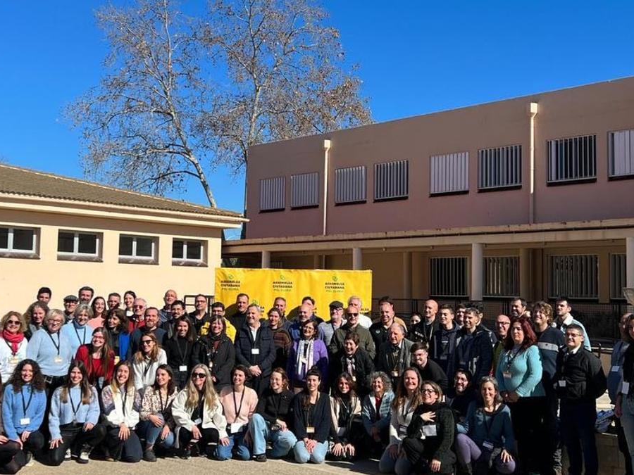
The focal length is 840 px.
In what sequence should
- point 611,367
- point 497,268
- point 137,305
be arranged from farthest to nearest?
point 497,268, point 137,305, point 611,367

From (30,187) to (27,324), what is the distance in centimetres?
1153

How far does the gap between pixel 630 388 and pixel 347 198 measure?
20.2m

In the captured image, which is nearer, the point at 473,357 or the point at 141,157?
the point at 473,357

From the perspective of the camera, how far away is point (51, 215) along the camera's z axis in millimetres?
20078

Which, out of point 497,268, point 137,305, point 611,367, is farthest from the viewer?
point 497,268

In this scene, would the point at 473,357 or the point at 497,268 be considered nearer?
the point at 473,357

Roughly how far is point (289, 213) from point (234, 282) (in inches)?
471

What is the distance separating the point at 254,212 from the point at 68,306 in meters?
19.6

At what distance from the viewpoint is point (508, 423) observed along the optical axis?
8.37 meters

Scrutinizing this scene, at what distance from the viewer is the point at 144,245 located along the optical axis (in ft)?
73.3

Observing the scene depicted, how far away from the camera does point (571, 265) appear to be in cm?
2231

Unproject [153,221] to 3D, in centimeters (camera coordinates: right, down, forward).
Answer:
(-433, -43, 2216)

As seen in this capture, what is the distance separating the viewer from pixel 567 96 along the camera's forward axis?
71.3 ft

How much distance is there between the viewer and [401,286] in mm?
26582

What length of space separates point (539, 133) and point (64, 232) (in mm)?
12479

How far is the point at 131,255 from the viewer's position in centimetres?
2201

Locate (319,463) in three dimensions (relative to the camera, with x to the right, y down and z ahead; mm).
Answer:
(27, 2491, 9260)

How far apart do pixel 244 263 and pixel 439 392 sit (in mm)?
22483

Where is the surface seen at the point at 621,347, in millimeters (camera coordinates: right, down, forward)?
(2849, 1028, 7915)

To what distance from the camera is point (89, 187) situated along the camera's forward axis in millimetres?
23594

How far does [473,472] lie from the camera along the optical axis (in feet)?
27.5

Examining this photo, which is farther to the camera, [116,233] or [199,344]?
[116,233]
